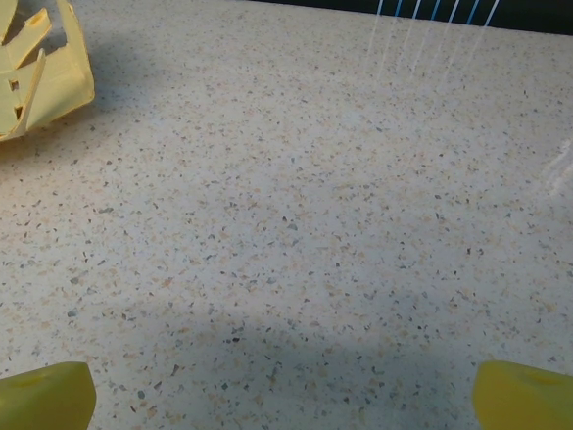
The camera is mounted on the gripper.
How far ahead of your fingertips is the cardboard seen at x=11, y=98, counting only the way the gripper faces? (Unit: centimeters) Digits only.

20.8

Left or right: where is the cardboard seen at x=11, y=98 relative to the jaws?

left

